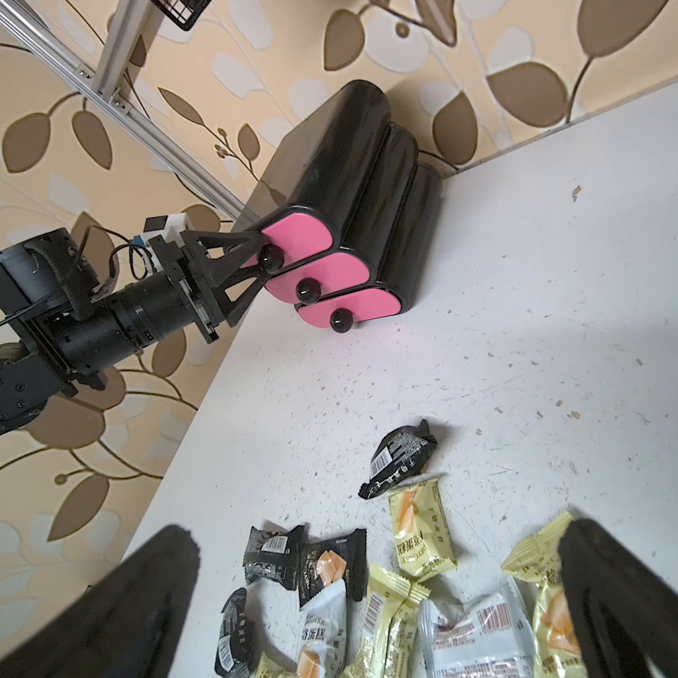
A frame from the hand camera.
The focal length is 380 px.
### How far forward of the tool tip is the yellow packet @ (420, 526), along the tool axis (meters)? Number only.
0.142

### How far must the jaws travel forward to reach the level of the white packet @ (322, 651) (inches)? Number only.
3.8

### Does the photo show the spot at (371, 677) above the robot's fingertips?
No.

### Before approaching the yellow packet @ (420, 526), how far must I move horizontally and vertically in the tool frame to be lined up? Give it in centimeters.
3.9 right and 17.2 down

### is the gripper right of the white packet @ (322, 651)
Yes.

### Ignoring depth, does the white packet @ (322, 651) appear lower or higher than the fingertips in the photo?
Lower.

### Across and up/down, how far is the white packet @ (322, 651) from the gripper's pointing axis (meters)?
0.037 left and 0.249 down

